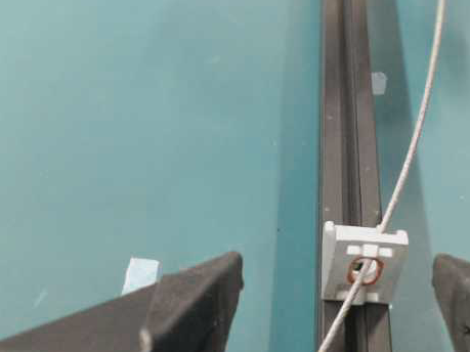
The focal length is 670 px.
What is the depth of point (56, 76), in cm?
29.7
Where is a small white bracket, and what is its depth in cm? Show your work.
Pixel: (348, 246)
Edge pixels: (322, 260), (400, 270)
Apparent size = √((400 − 322)² + (270 − 260)²) = 79 px
Physical size ≈ 2.2 cm
Depth = focal length × physical size ÷ apparent size = 670 × 2.2 ÷ 79 = 18.7 cm
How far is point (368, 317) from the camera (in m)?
0.189
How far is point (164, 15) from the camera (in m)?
0.338
